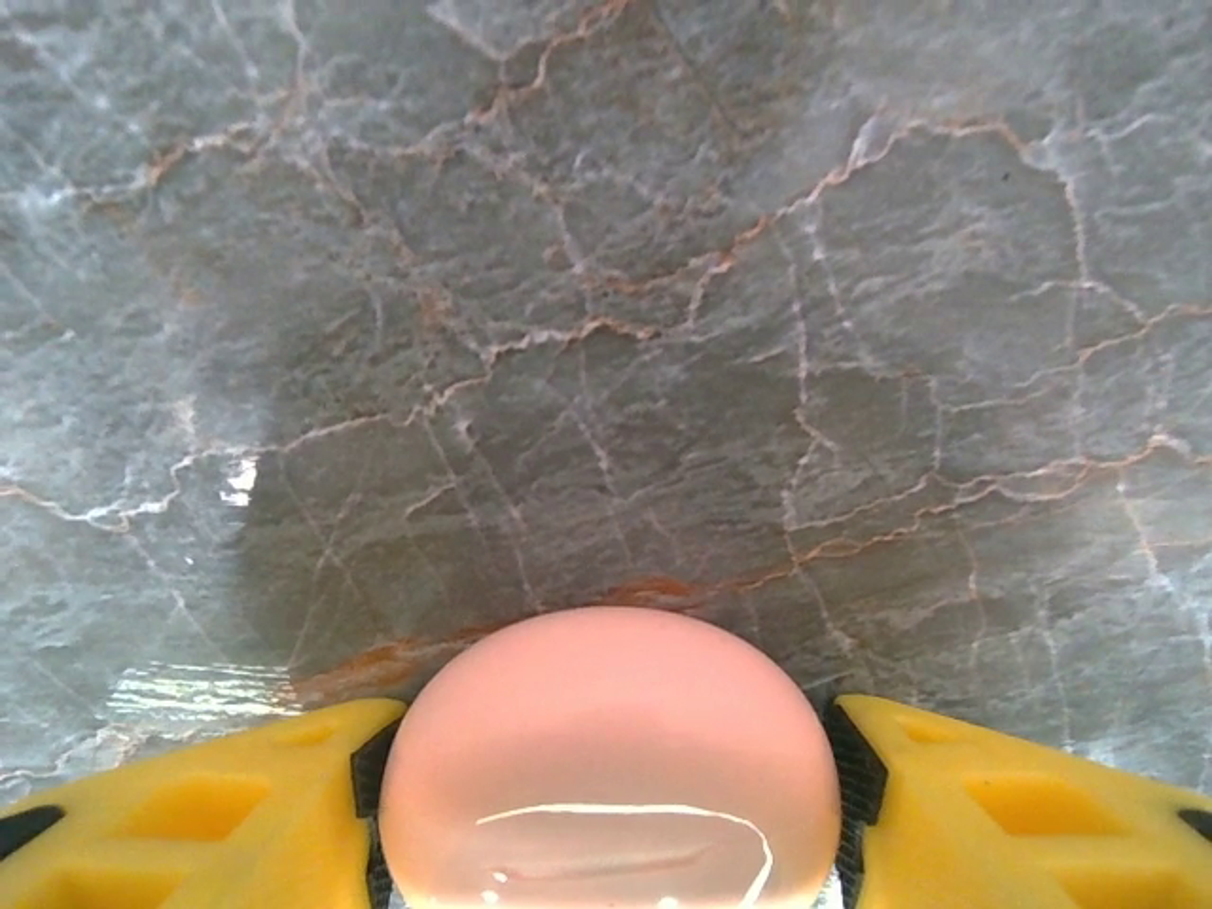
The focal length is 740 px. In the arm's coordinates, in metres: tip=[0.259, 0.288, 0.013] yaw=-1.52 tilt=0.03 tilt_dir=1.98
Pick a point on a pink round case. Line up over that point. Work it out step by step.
Pink round case: pixel (606, 711)
Where the gripper would land: (616, 726)
Error right in the picture ≈ 0.000 m
Error up in the picture ≈ 0.017 m
Picture right, in the arm's axes = (cos(yaw), sin(yaw)) = (cos(-1.52), sin(-1.52)) = (0.051, -0.999)
Picture up, in the arm's axes = (-sin(yaw), cos(yaw)) = (0.999, 0.051)
Move = error right × picture right + error up × picture up = 0.000 × (0.051, -0.999) + 0.017 × (0.999, 0.051) = (0.017, 0.001) m
Target = tip + move = (0.259, 0.288) + (0.017, 0.001) = (0.276, 0.289) m
Distance to move = √(0.017² + 0.001²) = 0.017 m
Lined up before moving (within 0.02 m)? 0.017 < 0.02, so yes
